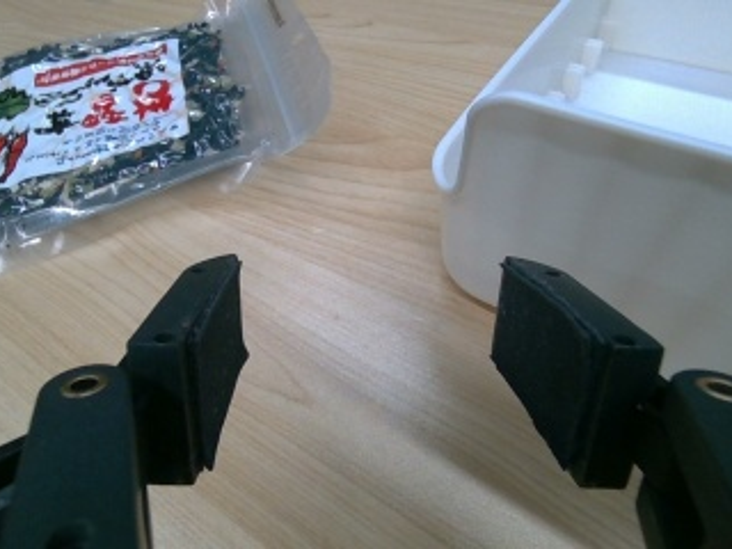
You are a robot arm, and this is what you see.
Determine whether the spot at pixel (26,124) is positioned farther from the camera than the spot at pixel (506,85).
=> yep
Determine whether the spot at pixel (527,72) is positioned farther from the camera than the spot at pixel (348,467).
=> yep
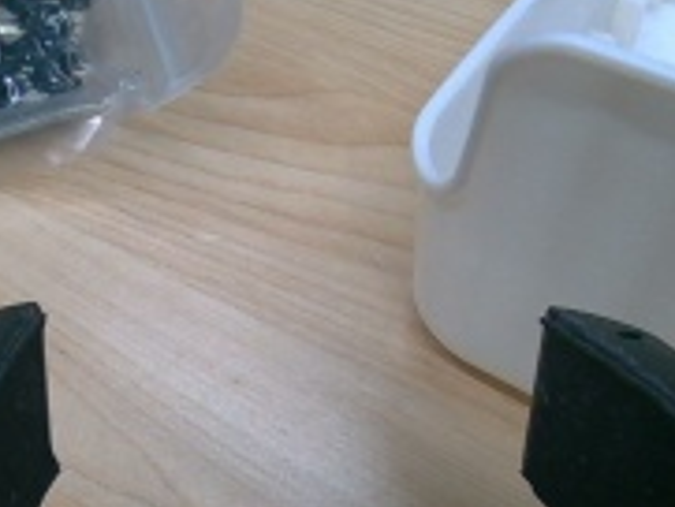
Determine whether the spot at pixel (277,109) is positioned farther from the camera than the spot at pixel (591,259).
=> yep
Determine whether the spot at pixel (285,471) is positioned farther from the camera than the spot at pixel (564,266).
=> yep
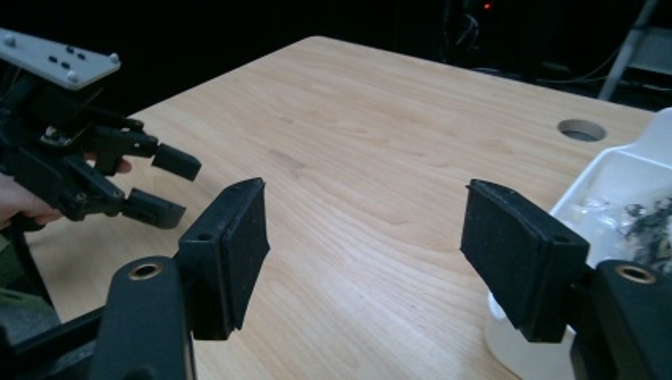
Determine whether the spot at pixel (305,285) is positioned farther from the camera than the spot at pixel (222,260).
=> yep
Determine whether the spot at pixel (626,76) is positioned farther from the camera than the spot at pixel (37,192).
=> yep
